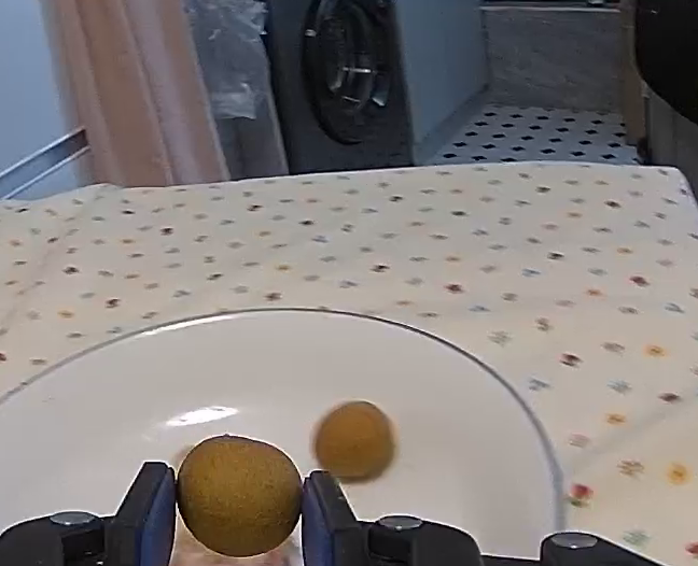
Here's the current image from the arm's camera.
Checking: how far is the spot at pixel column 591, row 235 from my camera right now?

Approximately 40.8 cm.

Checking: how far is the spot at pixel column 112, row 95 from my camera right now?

Approximately 126.3 cm.

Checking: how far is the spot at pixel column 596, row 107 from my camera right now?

Approximately 261.4 cm.

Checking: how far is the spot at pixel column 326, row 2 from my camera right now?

Approximately 181.5 cm.

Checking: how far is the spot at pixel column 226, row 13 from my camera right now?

Approximately 147.2 cm.

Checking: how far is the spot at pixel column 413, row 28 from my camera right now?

Approximately 223.0 cm.

